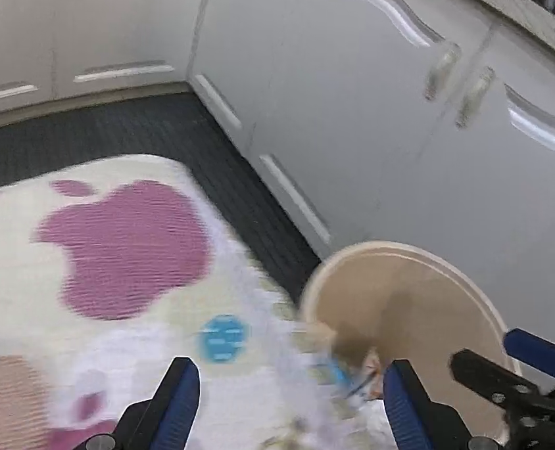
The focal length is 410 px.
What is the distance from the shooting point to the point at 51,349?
0.209m

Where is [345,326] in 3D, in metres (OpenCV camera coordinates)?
(0.093, 0.138, 0.534)

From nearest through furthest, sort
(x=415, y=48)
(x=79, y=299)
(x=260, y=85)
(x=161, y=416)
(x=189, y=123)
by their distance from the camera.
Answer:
1. (x=161, y=416)
2. (x=79, y=299)
3. (x=415, y=48)
4. (x=260, y=85)
5. (x=189, y=123)

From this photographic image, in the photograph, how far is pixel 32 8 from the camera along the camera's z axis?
2.776 feet

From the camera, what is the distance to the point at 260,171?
1.078 metres

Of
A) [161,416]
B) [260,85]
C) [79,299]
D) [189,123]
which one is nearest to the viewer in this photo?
[161,416]

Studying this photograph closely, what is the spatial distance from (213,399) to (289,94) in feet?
2.609

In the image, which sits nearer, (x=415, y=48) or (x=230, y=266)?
(x=230, y=266)

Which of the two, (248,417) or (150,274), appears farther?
(150,274)

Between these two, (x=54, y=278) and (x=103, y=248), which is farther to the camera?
(x=103, y=248)

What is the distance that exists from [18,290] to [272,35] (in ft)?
2.779

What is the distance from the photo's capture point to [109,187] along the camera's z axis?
30.5cm

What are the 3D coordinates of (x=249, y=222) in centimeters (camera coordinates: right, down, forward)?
(-7.0, -0.7, 102.2)

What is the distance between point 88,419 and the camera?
188 millimetres

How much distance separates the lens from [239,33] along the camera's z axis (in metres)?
1.020

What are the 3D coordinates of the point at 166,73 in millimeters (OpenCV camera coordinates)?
(-373, -518, 1274)

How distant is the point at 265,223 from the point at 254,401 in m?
0.813

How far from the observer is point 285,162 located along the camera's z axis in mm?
973

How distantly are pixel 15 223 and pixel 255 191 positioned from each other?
85.4 centimetres

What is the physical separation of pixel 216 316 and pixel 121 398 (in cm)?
8.2

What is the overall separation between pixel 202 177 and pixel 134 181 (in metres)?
0.791

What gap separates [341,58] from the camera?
739mm

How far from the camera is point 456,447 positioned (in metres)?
0.072
